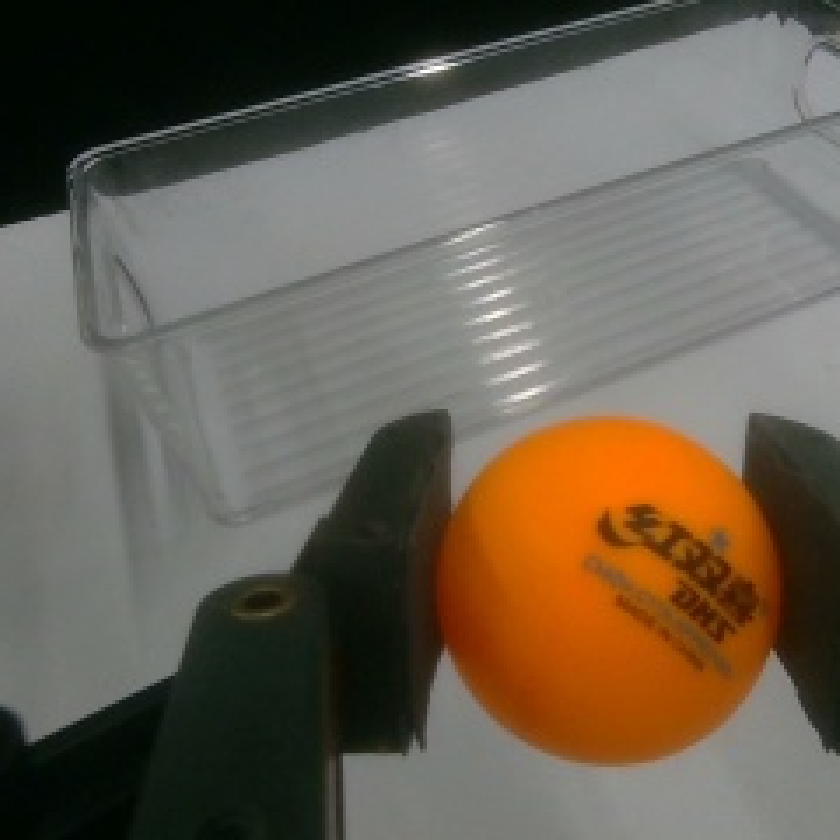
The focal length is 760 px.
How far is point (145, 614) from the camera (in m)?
0.205
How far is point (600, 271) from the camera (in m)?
0.217
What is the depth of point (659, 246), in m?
0.220
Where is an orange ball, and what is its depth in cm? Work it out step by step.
Pixel: (607, 568)
Edges: (609, 418), (609, 761)
Size in pixels = 761 - 418 = 343 px
Physical size ~ 3.3 cm
Distance from the camera = focal length * physical size / size in pixels = 760 * 3.3 / 343 = 7.3 cm
